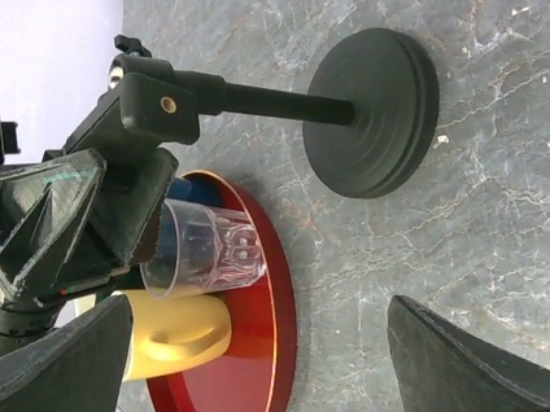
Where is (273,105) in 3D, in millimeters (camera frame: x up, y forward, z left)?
(56, 290, 1)

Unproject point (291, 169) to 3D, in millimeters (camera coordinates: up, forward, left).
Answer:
(30, 425, -13)

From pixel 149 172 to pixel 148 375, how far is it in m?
0.237

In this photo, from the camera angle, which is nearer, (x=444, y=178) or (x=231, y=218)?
(x=444, y=178)

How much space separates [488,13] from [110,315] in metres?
0.261

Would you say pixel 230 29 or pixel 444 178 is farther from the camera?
pixel 230 29

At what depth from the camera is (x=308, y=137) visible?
0.386m

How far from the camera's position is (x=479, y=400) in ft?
0.282

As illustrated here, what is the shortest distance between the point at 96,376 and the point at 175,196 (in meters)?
0.373

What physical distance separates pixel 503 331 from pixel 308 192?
0.610 feet

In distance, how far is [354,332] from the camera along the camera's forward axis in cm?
35.5

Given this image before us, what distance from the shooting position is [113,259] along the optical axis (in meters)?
0.297

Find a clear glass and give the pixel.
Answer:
[203,249]

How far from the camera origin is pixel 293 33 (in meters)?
0.431

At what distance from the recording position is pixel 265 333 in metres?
0.439

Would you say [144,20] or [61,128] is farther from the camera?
[61,128]

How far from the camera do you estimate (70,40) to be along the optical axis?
2.703 feet

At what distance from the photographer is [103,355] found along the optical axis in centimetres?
12.0
